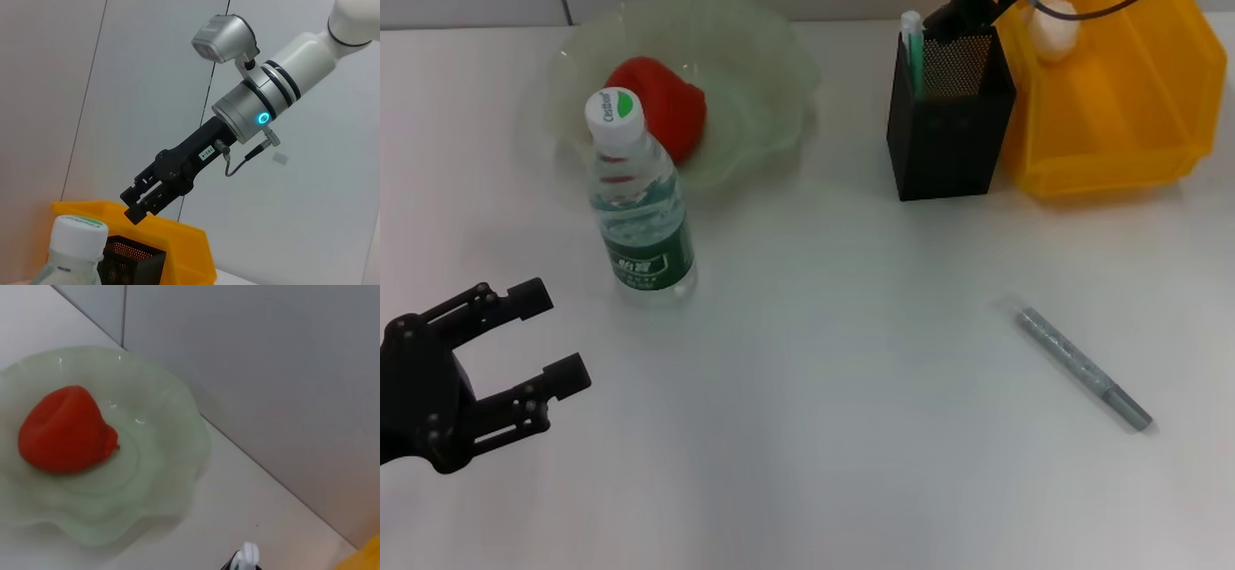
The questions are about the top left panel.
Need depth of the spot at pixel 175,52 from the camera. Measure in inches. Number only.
34.7
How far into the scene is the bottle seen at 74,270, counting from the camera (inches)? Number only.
9.7
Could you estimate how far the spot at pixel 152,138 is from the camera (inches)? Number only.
34.0
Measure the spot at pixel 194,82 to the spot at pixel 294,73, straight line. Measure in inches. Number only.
19.1
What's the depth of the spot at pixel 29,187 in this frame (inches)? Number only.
23.5
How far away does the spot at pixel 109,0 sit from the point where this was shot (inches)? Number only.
26.5
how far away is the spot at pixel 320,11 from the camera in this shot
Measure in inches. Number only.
37.9
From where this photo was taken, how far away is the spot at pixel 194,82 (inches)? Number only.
38.5
